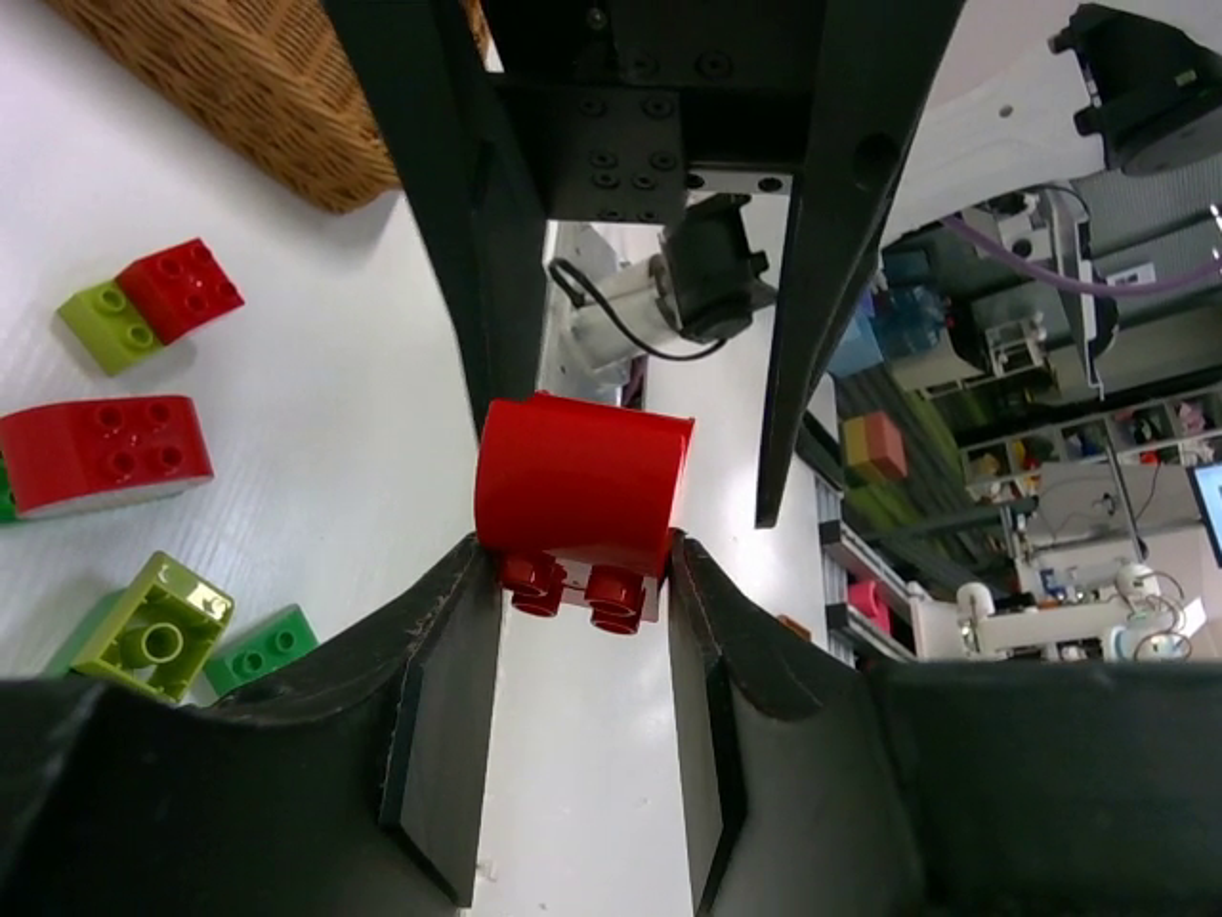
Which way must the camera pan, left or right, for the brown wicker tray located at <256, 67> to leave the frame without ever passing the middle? Right
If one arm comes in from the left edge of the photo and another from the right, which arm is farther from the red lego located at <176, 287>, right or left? Right
